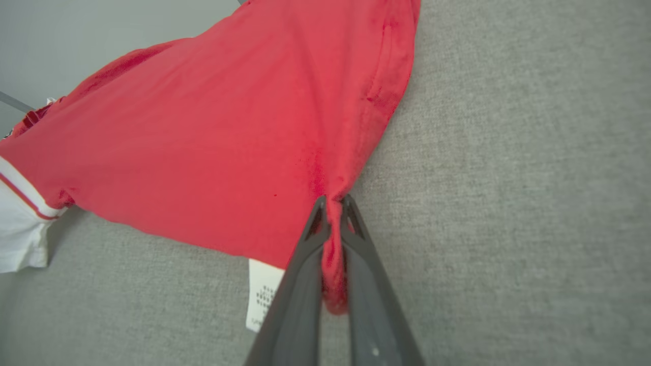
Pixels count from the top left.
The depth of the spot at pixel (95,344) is 14.1 centimetres.
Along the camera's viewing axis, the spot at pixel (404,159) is 11.4 centimetres out.
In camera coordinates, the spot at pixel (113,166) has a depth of 18.2 centimetres.
